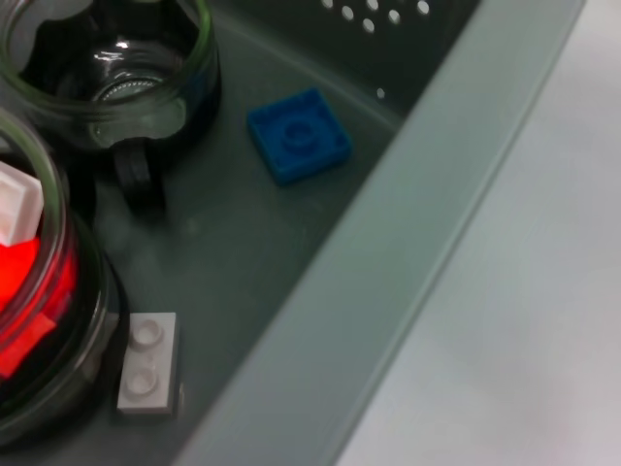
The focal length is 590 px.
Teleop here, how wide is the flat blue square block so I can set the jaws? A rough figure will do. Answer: 3 centimetres
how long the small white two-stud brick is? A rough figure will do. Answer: 3 centimetres
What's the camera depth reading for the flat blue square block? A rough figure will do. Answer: 24 centimetres
